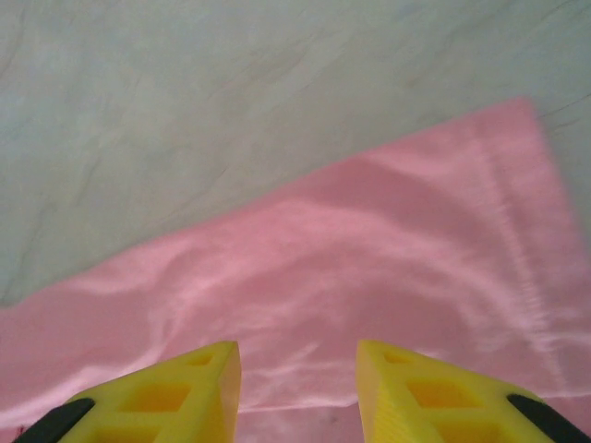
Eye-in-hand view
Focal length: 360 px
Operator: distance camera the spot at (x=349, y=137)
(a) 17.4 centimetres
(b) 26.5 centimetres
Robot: (a) 17.4 centimetres
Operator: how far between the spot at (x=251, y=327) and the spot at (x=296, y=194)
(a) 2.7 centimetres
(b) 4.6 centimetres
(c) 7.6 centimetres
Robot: (c) 7.6 centimetres
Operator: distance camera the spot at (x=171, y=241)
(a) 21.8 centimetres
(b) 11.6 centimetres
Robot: (a) 21.8 centimetres
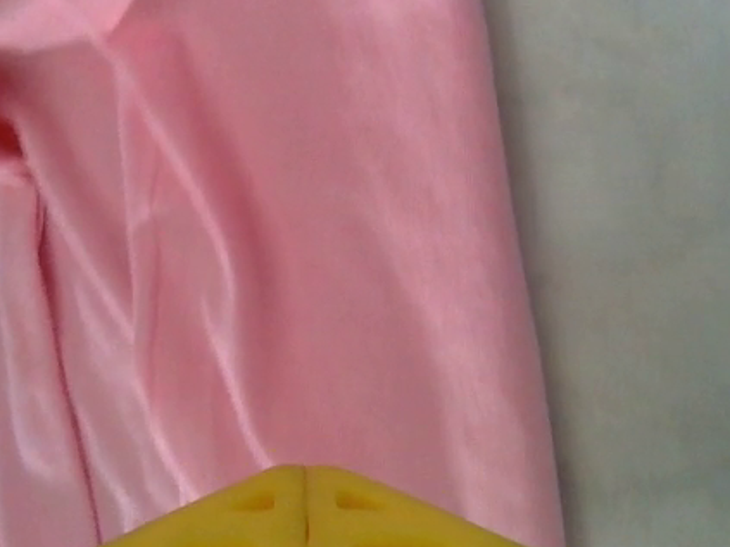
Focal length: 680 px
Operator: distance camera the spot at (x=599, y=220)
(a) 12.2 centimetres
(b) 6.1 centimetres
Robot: (a) 12.2 centimetres
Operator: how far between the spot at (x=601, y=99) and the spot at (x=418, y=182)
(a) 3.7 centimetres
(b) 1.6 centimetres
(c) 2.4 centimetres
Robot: (a) 3.7 centimetres
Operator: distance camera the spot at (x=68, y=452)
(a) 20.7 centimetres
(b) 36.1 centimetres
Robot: (a) 20.7 centimetres
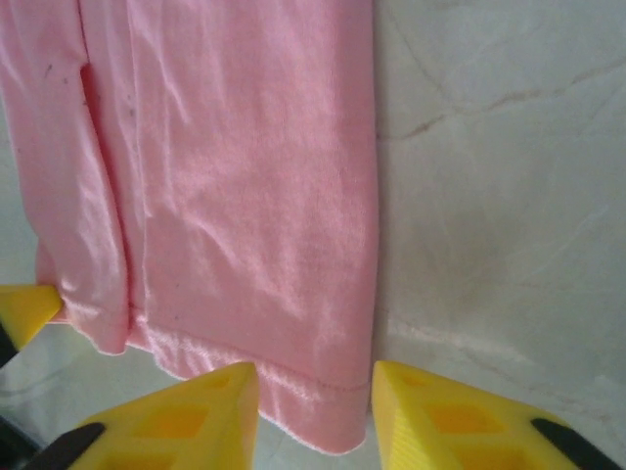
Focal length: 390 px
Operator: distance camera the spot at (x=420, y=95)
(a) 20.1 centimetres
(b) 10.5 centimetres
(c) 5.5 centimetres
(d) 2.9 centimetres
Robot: (b) 10.5 centimetres
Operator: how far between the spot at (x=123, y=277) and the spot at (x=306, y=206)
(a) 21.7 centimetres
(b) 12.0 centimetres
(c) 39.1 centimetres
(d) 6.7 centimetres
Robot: (b) 12.0 centimetres
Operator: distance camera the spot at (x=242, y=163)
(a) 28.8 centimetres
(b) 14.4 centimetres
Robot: (b) 14.4 centimetres
